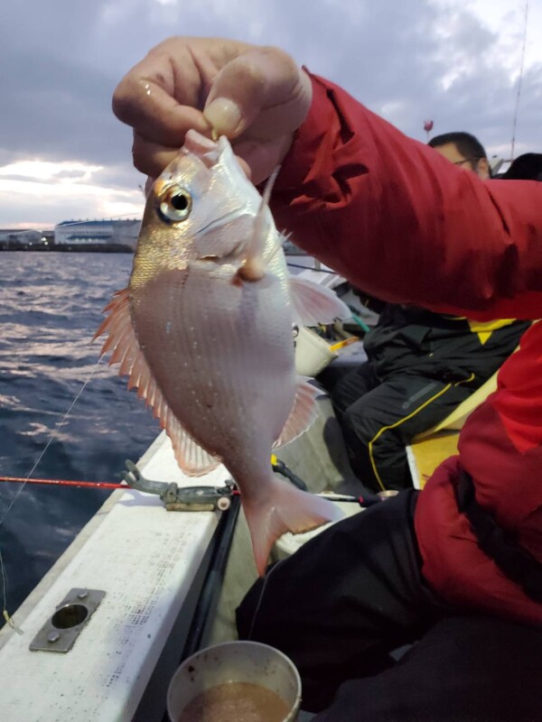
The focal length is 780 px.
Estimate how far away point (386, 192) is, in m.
0.80
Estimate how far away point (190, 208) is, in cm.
64.7
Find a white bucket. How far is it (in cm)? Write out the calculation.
Pixel: (312, 353)
Opposite edges: (303, 326), (316, 375)
Apparent size = √((316 − 303)² + (375 − 326)²) = 51 px
True size ≈ 14.5 cm
Depth = focal length × true size ÷ apparent size = 780 × 14.5 ÷ 51 = 221.8 cm
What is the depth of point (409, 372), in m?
1.86
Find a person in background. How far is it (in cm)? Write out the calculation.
Pixel: (416, 365)
Opposite edges: (368, 486), (484, 151)
Apparent size = √((484 − 368)² + (486 − 151)²) = 355 px
True size ≈ 83.3 cm
Depth = focal length × true size ÷ apparent size = 780 × 83.3 ÷ 355 = 183.0 cm
